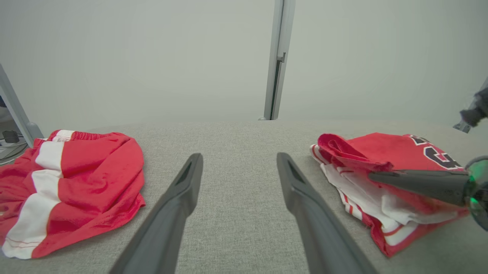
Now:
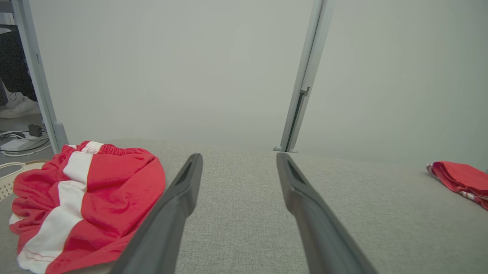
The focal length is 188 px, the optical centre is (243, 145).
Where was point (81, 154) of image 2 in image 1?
[52, 143]
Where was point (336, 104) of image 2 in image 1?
[314, 67]
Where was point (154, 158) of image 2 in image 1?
[130, 139]
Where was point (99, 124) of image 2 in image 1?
[75, 119]
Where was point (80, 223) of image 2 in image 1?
[58, 205]
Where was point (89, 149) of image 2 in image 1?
[60, 138]
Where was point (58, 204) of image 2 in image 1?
[35, 192]
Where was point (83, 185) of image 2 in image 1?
[58, 172]
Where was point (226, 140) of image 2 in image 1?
[209, 119]
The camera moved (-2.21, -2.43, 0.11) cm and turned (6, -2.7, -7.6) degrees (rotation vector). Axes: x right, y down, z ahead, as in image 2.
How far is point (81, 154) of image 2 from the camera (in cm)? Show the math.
Match in image 1: (52, 143)
Lens distortion: too large to triangulate
Depth: about 27.3 cm
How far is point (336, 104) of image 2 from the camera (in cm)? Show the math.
Match in image 1: (314, 67)
Lens distortion: small
Without the rotation = (314, 67) rotated by (-6, 2.7, 7.6) degrees = (330, 98)
Disparity in x = 330 - 336 = -6 px, too small to triangulate
Depth: about 73.4 cm
